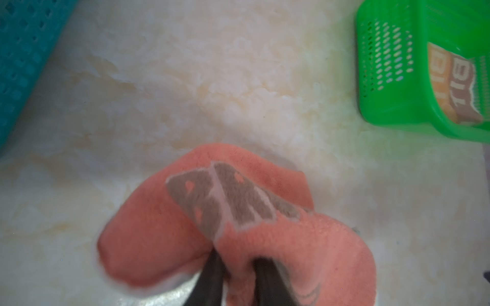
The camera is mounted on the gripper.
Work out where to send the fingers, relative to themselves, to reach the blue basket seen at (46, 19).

150 mm to the left, then 115 mm up, then 105 mm forward

